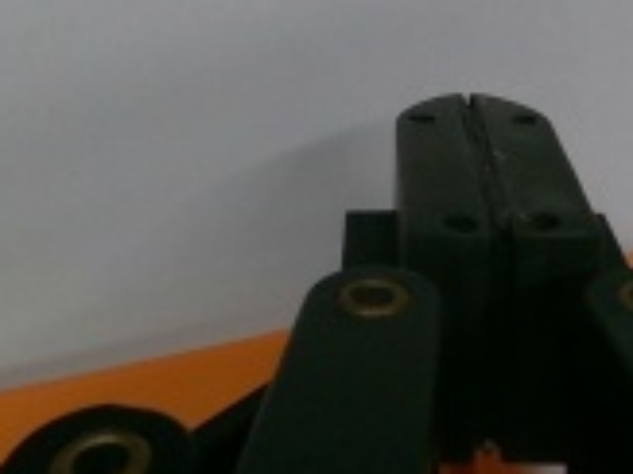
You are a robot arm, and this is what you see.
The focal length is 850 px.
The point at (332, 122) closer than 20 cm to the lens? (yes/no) Yes
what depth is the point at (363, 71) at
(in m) I'd estimate 0.13 m.
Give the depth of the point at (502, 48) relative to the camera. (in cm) Roughly 13 cm.
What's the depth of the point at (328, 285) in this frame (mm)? I'd estimate 73 mm.
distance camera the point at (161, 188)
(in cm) Roughly 12 cm from the viewpoint.
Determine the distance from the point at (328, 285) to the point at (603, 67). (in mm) 78 mm
